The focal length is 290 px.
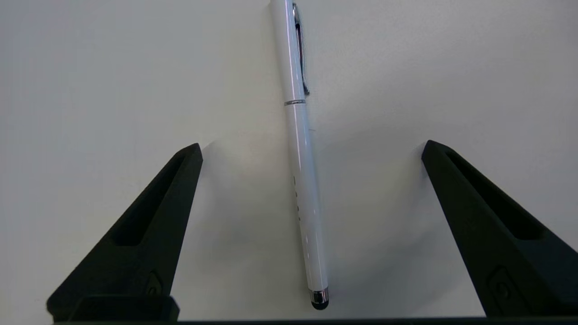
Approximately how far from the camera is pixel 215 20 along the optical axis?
125 millimetres

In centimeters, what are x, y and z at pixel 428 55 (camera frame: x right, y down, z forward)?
(5.6, -4.6, 12.0)

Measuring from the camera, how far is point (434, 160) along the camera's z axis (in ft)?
0.35

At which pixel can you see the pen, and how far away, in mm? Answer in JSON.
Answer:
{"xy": [301, 172], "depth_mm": 127}

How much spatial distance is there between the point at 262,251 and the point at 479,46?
0.13 metres

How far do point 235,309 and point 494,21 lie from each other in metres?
0.17

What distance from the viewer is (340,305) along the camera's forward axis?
0.13m

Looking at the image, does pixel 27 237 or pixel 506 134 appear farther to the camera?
pixel 27 237

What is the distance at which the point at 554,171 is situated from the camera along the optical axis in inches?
4.79

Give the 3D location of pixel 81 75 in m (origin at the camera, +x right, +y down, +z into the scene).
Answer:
(-0.097, -0.042, 0.132)

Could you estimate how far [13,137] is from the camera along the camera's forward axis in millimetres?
137

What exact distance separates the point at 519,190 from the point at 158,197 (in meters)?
0.14

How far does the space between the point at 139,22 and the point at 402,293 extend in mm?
169

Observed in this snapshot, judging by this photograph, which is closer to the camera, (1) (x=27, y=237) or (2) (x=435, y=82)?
(2) (x=435, y=82)

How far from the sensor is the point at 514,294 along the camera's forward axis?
7.1 cm

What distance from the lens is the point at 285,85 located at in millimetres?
124

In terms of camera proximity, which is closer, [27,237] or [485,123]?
[485,123]

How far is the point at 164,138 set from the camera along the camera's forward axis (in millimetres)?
132
